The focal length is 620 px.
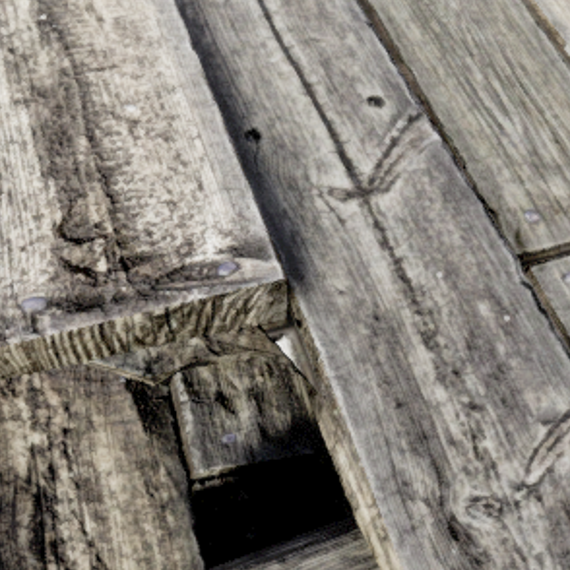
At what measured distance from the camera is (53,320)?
1136 mm

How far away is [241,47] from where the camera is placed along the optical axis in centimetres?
183

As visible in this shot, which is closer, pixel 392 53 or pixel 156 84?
pixel 156 84

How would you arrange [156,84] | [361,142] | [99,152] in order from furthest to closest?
1. [361,142]
2. [156,84]
3. [99,152]

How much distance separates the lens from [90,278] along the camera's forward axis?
46.9 inches

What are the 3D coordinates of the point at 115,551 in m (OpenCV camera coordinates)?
(-0.43, 0.69, 1.58)

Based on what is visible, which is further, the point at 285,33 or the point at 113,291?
the point at 285,33

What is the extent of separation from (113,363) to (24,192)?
0.62 metres

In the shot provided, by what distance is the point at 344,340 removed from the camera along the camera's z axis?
134cm

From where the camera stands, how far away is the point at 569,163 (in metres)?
1.75

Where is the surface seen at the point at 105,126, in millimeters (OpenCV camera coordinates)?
(-377, -331, 1418)

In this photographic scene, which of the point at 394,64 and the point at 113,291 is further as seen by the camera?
the point at 394,64

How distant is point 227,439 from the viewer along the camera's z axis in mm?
1838

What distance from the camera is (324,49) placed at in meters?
1.85

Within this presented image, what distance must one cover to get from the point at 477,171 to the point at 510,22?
692 millimetres

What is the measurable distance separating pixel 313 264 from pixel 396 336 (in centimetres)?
26

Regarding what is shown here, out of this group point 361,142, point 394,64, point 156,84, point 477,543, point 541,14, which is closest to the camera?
point 477,543

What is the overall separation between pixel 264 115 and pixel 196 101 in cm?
25

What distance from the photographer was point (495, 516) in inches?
45.1

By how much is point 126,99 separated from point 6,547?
108 centimetres

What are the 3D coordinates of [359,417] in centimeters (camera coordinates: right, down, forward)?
(16, 28, 124)

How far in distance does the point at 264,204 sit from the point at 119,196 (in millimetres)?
359

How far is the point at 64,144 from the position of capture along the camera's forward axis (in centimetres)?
138
